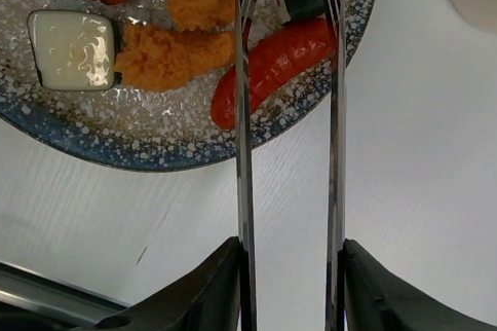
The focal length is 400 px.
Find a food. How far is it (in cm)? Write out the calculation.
Position in the image: (73, 43)
Edges: (33, 50), (114, 50)
Size in the image = 114 - 33 = 81 px
True size: about 4.2 cm
Distance = focal length * true size / size in the image = 400 * 4.2 / 81 = 20.7 cm
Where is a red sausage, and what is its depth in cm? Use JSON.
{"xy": [301, 45], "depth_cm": 23.7}
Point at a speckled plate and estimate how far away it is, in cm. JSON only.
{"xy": [120, 127], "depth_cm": 25.5}
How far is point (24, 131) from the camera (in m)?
0.235
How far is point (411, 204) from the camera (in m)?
0.328
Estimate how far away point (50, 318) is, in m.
0.292
